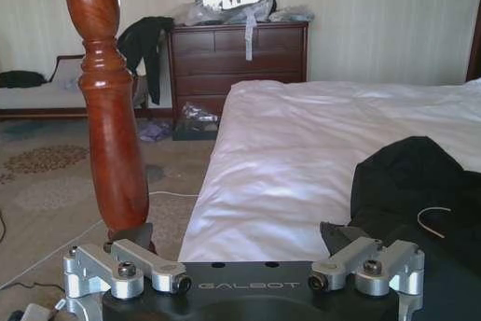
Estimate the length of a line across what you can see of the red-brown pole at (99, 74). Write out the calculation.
True size ≈ 7.2 cm
Edge pixels: (81, 77), (127, 70)
Size in the image = √((127 − 81)² + (77 − 70)²) = 47 px
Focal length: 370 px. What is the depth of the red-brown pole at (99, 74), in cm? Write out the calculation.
Depth = focal length × true size ÷ size in the image = 370 × 7.2 ÷ 47 = 56.7 cm
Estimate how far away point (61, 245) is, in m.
1.613
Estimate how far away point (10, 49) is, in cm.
366.4
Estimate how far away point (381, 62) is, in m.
3.492
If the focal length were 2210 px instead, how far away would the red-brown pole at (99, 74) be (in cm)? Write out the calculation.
Depth = focal length × true size ÷ size in the image = 2210 × 7.2 ÷ 47 = 338.6 cm
